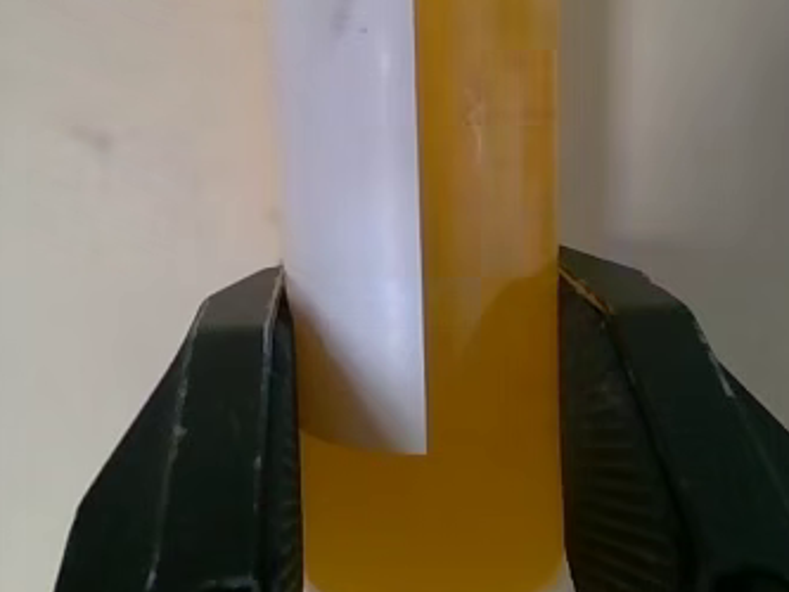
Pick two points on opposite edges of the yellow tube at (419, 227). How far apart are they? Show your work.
Actual size ≈ 2.3 cm
Edge pixels: (283, 231), (553, 224)
Apparent size = √((553 - 283)² + (231 - 224)²) = 270 px
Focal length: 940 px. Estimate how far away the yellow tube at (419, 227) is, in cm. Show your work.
Distance = focal length × actual size / apparent size = 940 × 2.3 / 270 = 8.0 cm
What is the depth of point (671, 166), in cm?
10.6
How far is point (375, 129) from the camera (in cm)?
7.5
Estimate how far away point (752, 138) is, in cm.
10.7
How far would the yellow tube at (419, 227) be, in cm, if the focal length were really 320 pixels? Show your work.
Distance = focal length × actual size / apparent size = 320 × 2.3 / 270 = 2.7 cm
